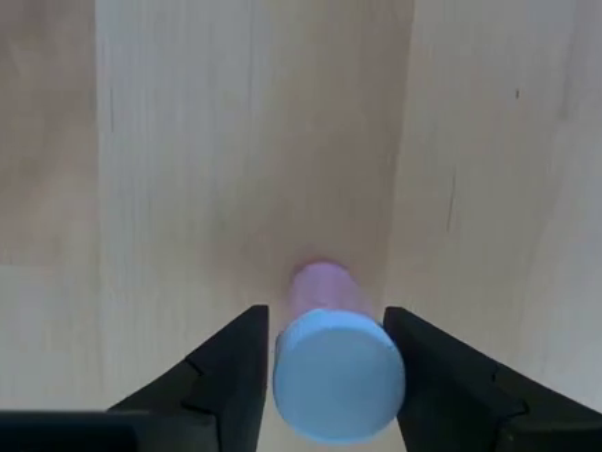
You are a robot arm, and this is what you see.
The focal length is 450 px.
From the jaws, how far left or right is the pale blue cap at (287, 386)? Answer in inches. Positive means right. -0.4
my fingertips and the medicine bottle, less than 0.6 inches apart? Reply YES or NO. NO.
